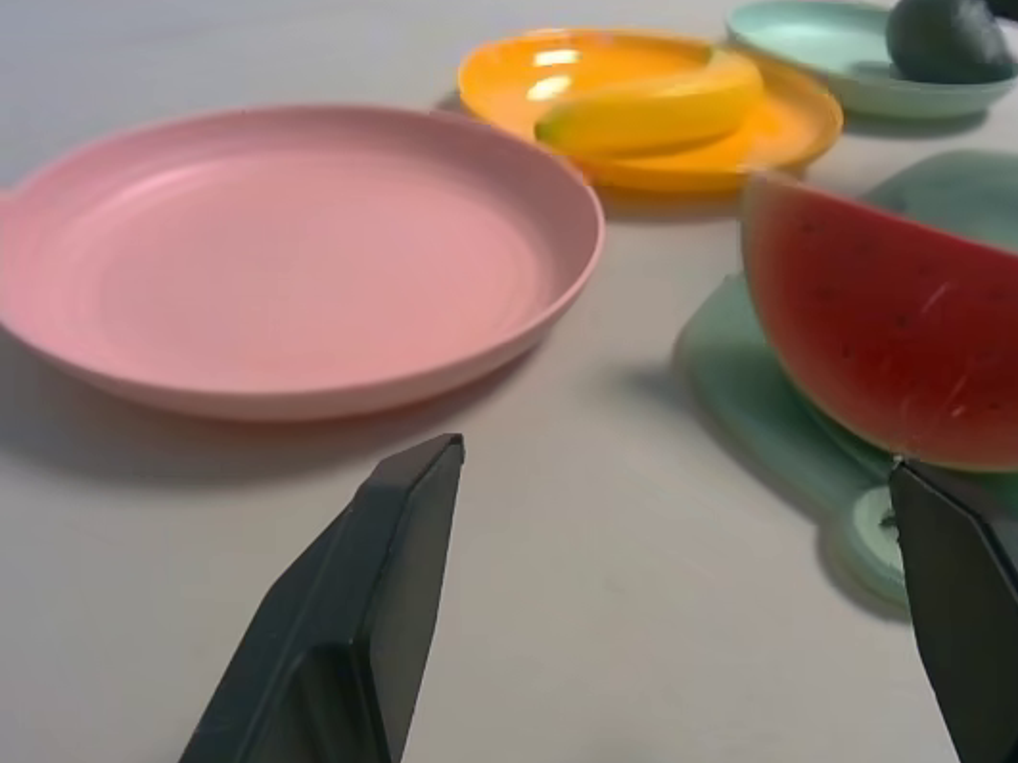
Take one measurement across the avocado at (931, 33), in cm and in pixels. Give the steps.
Physical size ~ 7.6 cm
Edge pixels: (886, 33), (1003, 33)
Apparent size = 1003 - 886 = 117 px
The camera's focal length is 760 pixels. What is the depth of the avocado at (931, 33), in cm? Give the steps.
Distance = focal length * physical size / apparent size = 760 * 7.6 / 117 = 49.4 cm
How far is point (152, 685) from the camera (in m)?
0.163
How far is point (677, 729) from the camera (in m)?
0.167
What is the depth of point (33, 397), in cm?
22.7
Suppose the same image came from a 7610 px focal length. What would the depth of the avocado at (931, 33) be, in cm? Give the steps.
Distance = focal length * physical size / apparent size = 7610 * 7.6 / 117 = 494.3 cm
